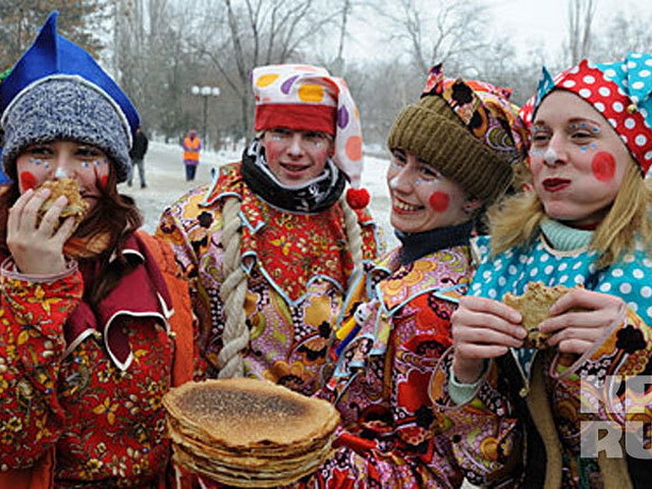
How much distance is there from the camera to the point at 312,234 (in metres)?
3.12

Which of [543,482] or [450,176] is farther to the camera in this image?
[450,176]

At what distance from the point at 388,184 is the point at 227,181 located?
1.05 m

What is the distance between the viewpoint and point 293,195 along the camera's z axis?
10.1ft

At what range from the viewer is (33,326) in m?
1.79

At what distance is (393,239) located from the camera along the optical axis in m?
12.4

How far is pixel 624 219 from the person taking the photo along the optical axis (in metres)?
1.79

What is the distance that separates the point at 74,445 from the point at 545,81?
1713 mm

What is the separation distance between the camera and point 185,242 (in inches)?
117

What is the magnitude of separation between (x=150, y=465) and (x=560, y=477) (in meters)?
1.17

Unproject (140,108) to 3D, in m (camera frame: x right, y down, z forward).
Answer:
(-7.88, -5.78, 29.11)

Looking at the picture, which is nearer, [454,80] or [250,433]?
[250,433]

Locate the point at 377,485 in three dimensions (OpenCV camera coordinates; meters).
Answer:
(0.14, 0.68, 1.92)

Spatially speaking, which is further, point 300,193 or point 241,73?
point 241,73

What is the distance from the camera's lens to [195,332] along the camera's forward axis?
2465mm

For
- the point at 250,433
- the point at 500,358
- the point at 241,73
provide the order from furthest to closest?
the point at 241,73 > the point at 500,358 > the point at 250,433

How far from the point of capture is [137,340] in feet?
6.77

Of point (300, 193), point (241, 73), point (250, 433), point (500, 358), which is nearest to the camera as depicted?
point (250, 433)

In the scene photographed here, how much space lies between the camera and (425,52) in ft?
109

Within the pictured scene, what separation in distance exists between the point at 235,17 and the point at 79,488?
2891 centimetres

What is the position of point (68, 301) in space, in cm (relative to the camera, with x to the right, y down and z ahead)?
(-69, 15, 185)

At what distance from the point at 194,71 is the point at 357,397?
43.8 meters

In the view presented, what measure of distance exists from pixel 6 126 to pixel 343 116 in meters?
1.49
